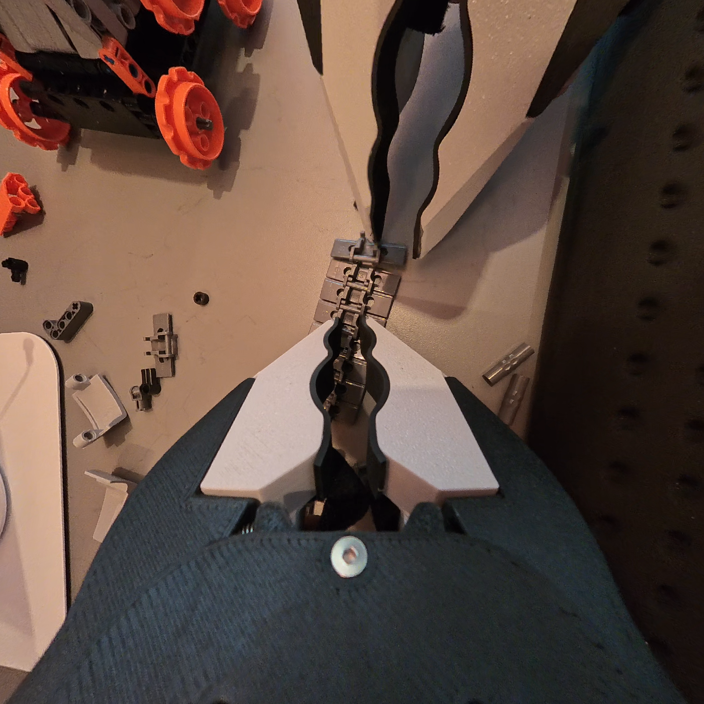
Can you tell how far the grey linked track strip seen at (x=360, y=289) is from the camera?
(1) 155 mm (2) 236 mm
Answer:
1
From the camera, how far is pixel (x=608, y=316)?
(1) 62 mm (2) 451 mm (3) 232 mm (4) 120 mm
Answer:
4
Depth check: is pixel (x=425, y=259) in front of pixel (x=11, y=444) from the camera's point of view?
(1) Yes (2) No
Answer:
1
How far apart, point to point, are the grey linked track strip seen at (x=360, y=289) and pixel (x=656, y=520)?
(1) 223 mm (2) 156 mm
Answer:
2
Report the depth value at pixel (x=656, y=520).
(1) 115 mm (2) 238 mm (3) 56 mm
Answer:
1
